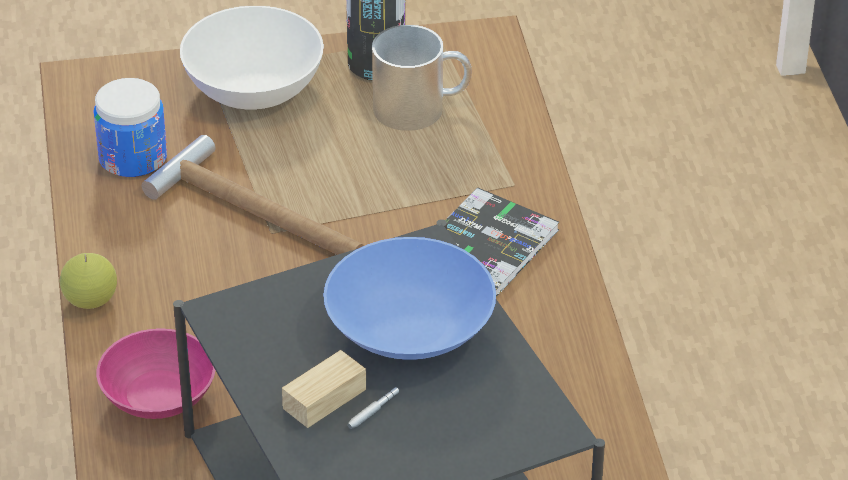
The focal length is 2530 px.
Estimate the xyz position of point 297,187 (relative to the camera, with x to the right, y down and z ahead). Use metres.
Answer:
(-0.155, -0.064, 3.098)

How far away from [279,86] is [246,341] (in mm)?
700

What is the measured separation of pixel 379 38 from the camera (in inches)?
124.65

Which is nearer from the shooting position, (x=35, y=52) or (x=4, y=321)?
(x=4, y=321)

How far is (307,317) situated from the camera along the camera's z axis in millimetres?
2637

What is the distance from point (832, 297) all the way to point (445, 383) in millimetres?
1731

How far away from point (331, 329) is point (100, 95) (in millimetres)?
607

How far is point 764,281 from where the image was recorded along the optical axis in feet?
13.763

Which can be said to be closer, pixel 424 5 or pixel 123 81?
pixel 123 81

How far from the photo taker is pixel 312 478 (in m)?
2.465

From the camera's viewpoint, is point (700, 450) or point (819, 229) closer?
point (700, 450)

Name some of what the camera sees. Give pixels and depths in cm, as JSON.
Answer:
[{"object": "bowl", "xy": [252, 55], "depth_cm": 327.9}]

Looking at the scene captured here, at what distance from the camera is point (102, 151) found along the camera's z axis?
3.099 m

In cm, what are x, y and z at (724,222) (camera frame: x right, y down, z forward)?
(51.3, -3.0, 430.7)

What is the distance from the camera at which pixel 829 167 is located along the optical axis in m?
4.417

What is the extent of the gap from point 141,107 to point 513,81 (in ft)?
1.643

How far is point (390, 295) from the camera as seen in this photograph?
265.5 cm

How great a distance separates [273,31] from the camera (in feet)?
10.753
